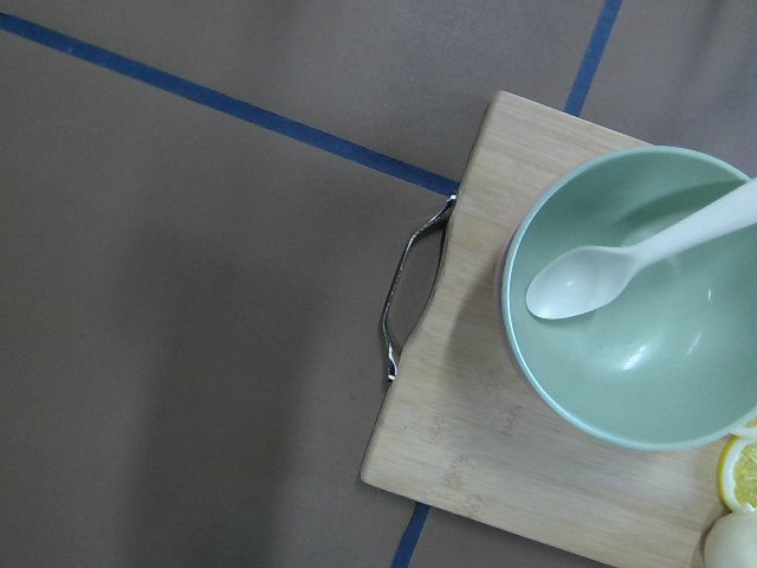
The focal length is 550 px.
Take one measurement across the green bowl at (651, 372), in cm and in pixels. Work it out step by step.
Real size ≈ 13.2 cm
Edge pixels: (628, 150), (628, 446)
Size in pixels = 446 - 150 = 296 px
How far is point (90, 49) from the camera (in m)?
0.31
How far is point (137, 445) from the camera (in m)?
0.32
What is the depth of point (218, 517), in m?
0.32
